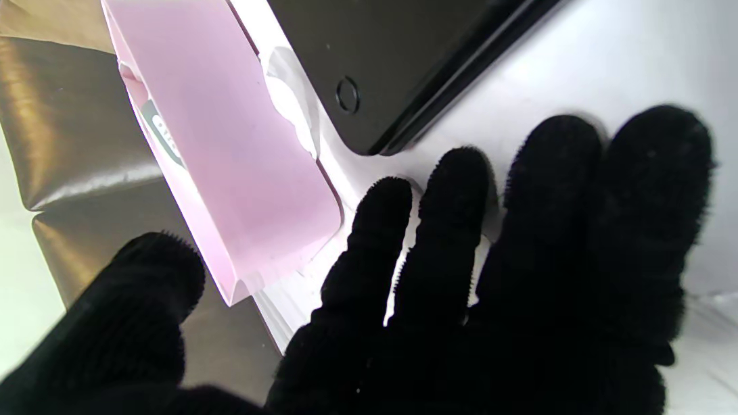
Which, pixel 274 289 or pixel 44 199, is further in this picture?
pixel 44 199

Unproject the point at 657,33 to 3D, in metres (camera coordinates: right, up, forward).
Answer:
(0.056, 0.033, 0.070)

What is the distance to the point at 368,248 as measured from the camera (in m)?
0.140

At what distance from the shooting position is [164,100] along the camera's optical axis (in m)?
0.174

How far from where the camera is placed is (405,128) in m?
0.132

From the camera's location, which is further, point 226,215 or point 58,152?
point 58,152

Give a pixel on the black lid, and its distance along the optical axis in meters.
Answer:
[383,37], 0.120 meters

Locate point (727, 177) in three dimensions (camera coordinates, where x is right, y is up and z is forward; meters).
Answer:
(0.071, 0.006, 0.071)

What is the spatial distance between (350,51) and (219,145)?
0.080 m

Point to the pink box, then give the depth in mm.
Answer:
(221, 146), 176 mm

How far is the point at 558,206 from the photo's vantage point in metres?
0.095

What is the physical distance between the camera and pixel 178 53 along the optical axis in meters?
0.188

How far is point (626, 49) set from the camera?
0.075 meters

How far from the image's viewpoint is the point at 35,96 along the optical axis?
19.52 inches

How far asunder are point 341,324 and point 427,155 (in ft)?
0.224

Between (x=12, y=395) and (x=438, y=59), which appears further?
(x=438, y=59)

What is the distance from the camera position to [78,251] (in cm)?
43.9

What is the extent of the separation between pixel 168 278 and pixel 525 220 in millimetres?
99

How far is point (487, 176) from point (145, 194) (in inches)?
20.02
